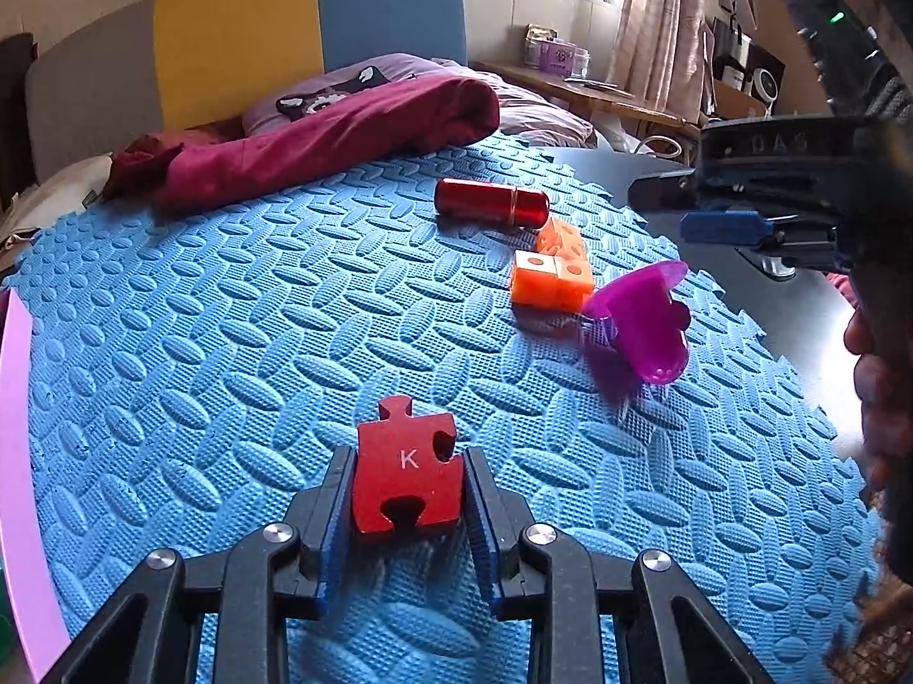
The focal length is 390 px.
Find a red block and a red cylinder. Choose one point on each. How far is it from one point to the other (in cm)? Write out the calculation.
Red block: pixel (407, 468), depth ≈ 11.0 cm
Red cylinder: pixel (457, 197), depth ≈ 22.9 cm
Gap in the image plane ≈ 13.5 cm
Depth gap = 22.9 - 11.0 = 11.9 cm
Distance = √(gap in the image plane² + depth gap²) = √(13.5² + 11.9²) = 18.0 cm
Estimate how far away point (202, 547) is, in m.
0.107
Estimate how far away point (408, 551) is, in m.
0.111
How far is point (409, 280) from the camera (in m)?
0.199
